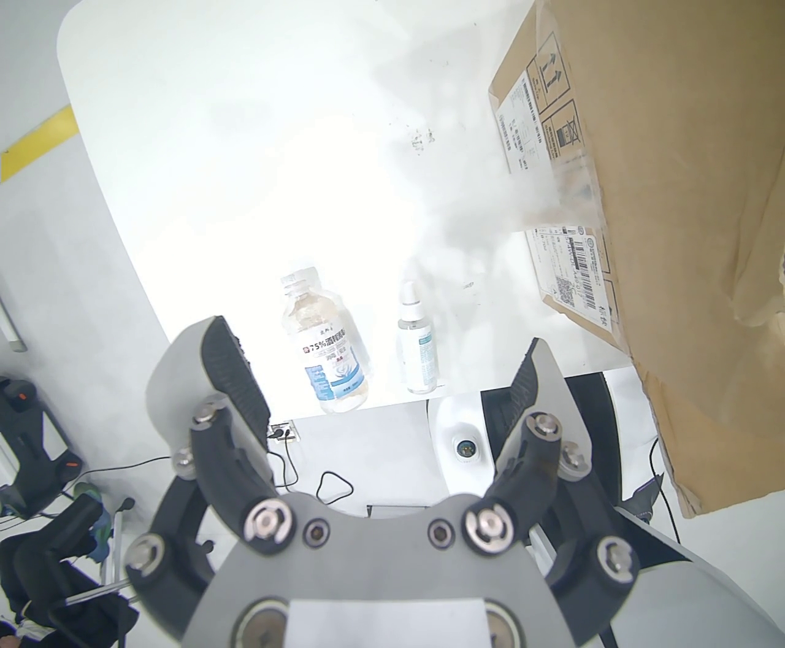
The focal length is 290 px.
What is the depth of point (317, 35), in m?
0.282
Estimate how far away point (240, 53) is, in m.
0.293
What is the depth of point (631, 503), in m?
0.748
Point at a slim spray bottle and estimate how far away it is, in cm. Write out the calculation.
Pixel: (417, 348)
Endpoints: (405, 281), (423, 394)
Size in the image = sqrt((423 - 405)^2 + (394 - 281)^2) = 114 px
True size ≈ 14.1 cm
Depth = focal length * true size / size in the image = 290 * 14.1 / 114 = 35.9 cm
